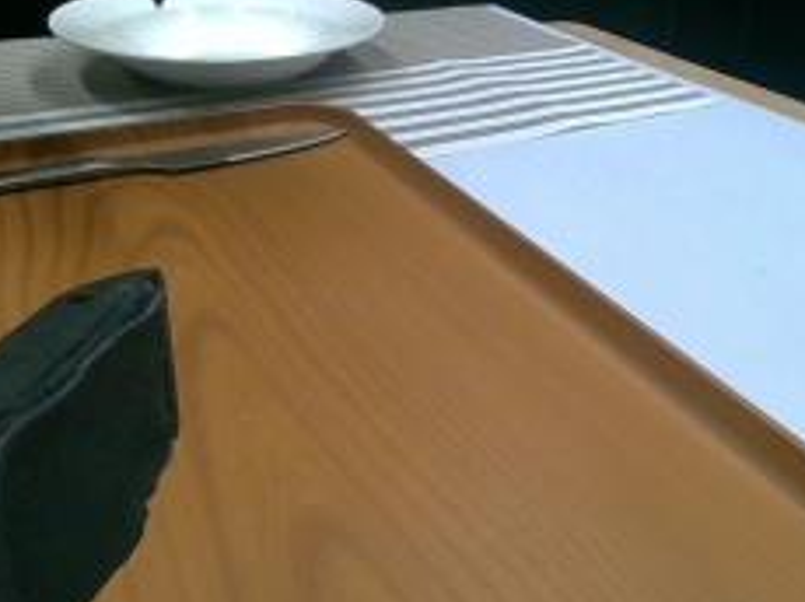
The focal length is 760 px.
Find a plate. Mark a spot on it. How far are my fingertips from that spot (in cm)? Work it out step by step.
Where the fingertips would meet: pixel (503, 295), depth ≈ 11.2 cm
Plate: pixel (236, 33), depth ≈ 55.4 cm
Ahead = object depth - fingertip depth = 55.4 - 11.2 = 44.2 cm
Right of the fingertips ≈ -16.0 cm
Down from the fingertips ≈ -16.5 cm
Straight-line distance = √(ahead² + right² + down²) = √(44.2² + (-16.0)² + (-16.5)²) = 49.8 cm
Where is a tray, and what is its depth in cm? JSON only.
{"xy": [477, 488], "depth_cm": 20.1}
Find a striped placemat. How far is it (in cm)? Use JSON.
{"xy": [467, 82], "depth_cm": 51.9}
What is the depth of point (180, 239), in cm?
30.6
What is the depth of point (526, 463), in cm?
21.1
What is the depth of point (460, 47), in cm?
59.4
